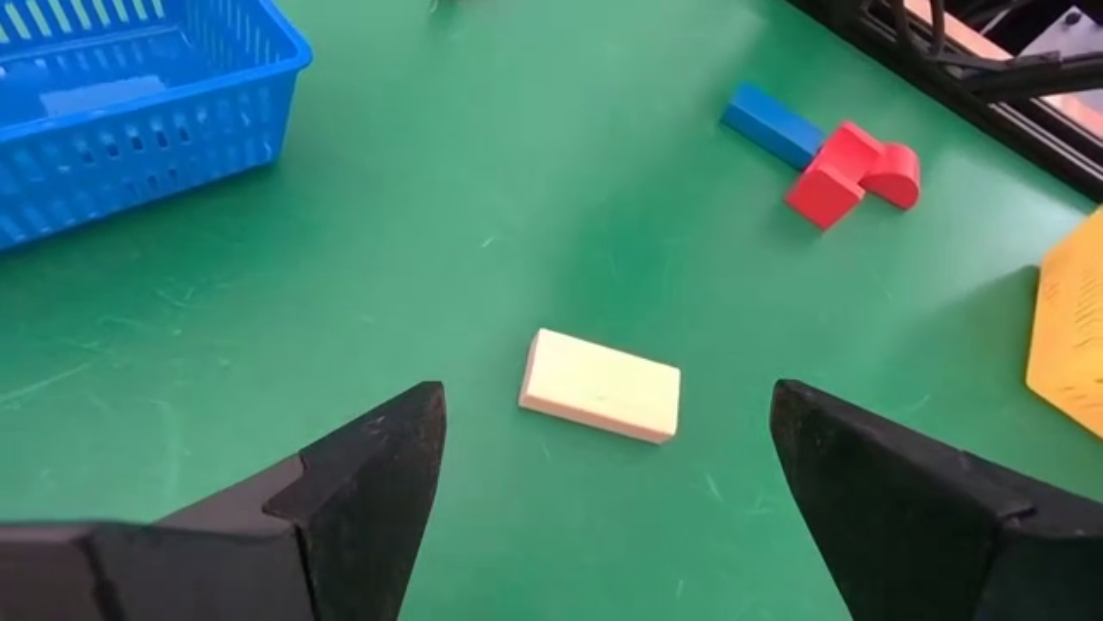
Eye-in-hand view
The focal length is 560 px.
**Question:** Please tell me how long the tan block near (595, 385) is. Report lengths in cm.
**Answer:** 6.1

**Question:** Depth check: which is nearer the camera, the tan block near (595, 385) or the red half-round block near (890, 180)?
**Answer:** tan block

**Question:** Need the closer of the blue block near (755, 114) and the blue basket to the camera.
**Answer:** blue basket

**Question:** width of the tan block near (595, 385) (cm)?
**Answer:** 3.0

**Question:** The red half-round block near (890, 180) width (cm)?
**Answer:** 2.9

